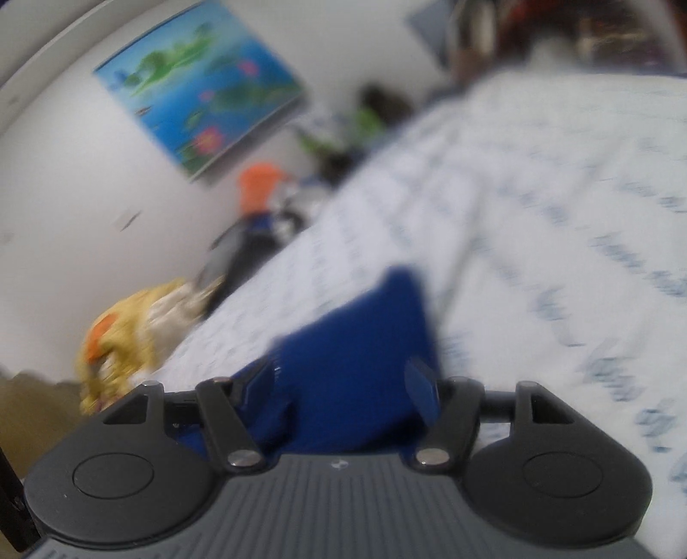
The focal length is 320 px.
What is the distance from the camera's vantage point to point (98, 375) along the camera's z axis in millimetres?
831

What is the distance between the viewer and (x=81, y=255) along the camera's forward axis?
1743mm

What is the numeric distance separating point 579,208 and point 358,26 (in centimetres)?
266.7

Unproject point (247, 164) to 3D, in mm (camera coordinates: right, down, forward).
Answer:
(-710, -942, 2220)

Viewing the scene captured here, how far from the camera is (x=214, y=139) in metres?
2.068

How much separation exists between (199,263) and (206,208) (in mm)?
408

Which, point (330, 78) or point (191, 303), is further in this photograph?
point (330, 78)

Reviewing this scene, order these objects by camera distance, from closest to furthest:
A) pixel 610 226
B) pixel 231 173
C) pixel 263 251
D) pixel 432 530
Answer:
pixel 432 530, pixel 610 226, pixel 263 251, pixel 231 173

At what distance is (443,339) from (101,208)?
96.92 inches

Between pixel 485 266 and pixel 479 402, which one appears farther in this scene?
pixel 485 266

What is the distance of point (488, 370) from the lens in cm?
17.3

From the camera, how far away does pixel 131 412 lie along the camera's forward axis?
71mm

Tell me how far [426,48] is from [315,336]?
2.364 meters

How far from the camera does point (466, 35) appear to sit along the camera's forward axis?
1.010m

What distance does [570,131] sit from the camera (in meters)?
0.260

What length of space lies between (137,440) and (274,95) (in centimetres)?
272.2

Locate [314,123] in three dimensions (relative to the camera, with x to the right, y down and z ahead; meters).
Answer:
(-0.209, -1.274, 2.229)

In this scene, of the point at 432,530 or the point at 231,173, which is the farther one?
the point at 231,173

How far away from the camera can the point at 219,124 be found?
206.5cm

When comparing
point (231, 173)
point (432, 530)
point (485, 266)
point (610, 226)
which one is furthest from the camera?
point (231, 173)

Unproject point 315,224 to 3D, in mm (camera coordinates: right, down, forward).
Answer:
(-59, -146, 705)

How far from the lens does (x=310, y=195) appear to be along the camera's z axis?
873mm

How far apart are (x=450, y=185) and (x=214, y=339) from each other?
0.529m
